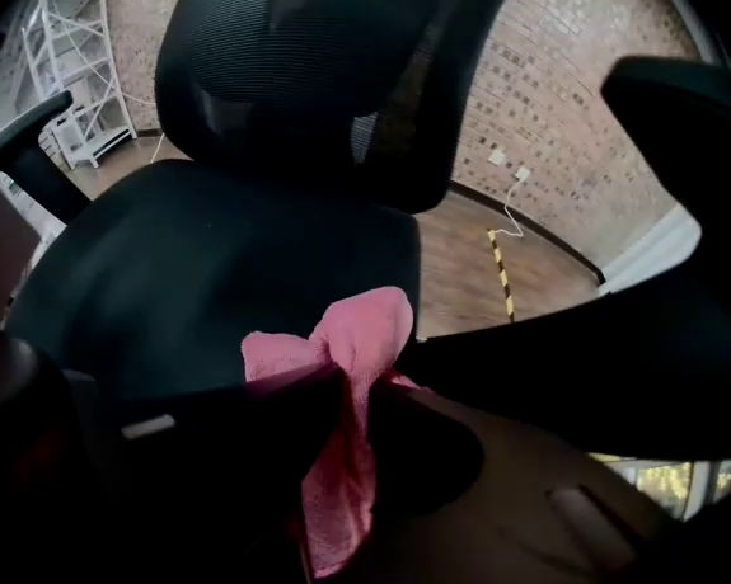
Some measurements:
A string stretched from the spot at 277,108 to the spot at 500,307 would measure 108.7 cm.
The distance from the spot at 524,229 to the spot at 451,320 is 126.8 cm.
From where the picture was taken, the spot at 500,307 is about 85.6 cm away.
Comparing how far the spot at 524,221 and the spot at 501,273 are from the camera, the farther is the spot at 524,221.
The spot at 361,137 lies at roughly 16.8 cm from the camera.
